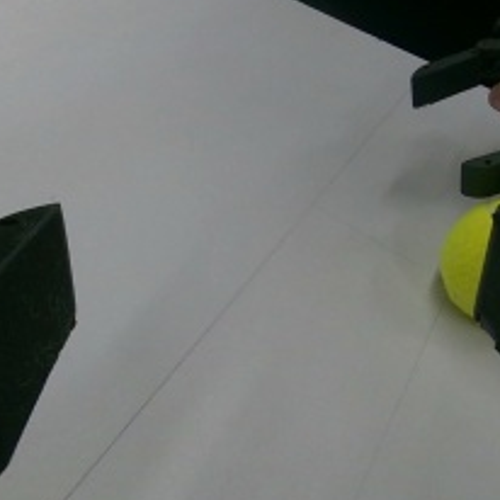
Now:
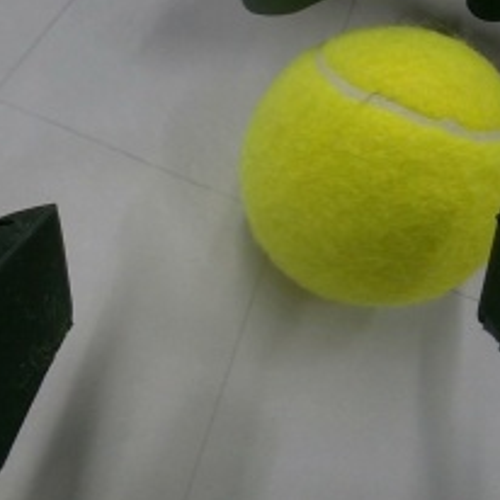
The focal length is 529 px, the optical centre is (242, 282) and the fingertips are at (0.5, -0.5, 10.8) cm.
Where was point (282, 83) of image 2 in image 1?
[459, 224]
